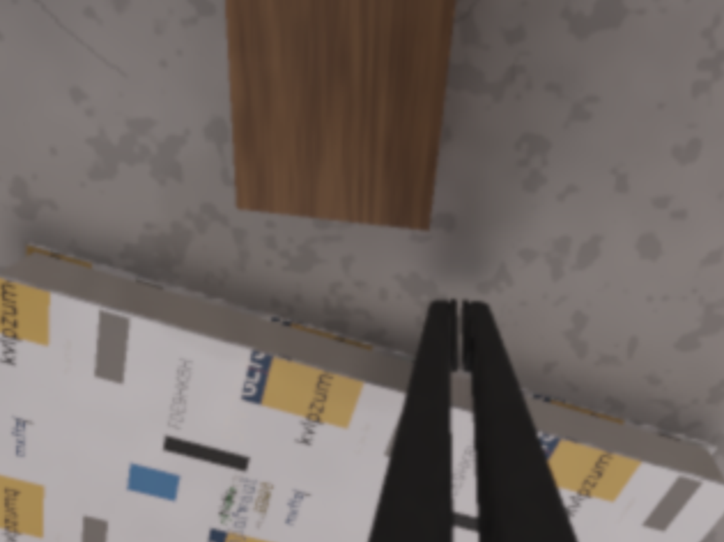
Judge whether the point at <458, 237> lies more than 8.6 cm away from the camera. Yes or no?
yes

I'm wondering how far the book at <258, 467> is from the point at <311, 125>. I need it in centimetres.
9.9 cm

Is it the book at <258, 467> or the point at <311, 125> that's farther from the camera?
the book at <258, 467>

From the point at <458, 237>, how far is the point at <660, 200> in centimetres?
4.8 cm

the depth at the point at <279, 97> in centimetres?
8.1 cm

